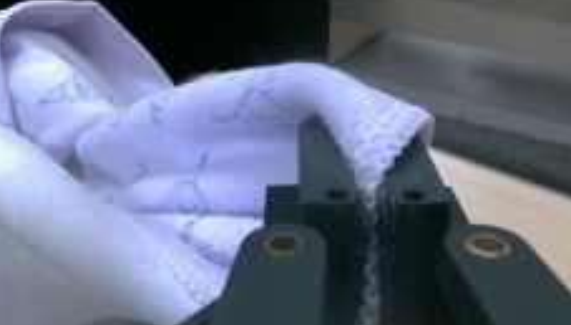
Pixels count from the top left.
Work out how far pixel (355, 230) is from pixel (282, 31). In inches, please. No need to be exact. 53 in
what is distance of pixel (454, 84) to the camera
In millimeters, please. 1792 mm
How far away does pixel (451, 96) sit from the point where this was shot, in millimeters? 1732 mm
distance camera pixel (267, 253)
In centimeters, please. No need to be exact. 7 cm
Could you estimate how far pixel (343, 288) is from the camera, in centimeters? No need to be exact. 8 cm
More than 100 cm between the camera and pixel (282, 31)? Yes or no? Yes
